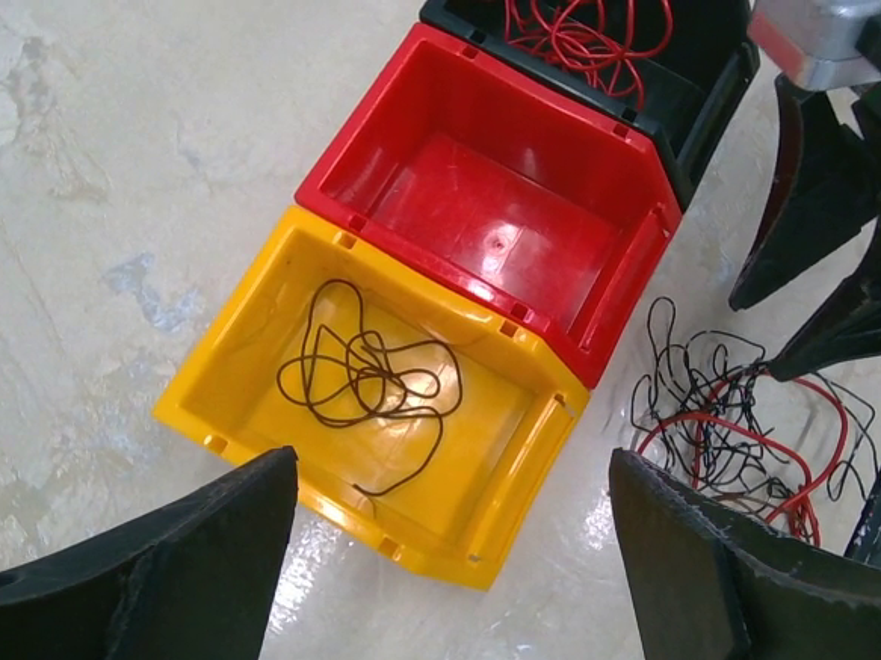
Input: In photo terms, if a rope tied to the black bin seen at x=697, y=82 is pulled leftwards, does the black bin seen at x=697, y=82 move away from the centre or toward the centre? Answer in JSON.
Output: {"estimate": "toward the centre"}
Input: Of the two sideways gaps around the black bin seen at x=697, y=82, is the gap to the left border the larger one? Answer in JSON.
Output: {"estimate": "yes"}
